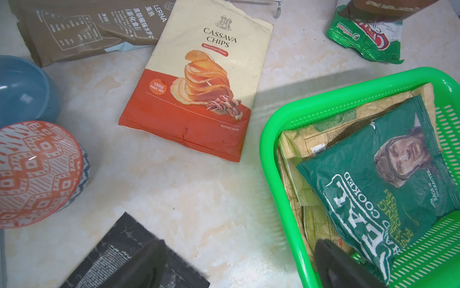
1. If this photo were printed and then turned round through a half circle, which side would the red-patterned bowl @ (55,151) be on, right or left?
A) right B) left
A
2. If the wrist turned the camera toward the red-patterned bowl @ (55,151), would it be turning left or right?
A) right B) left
B
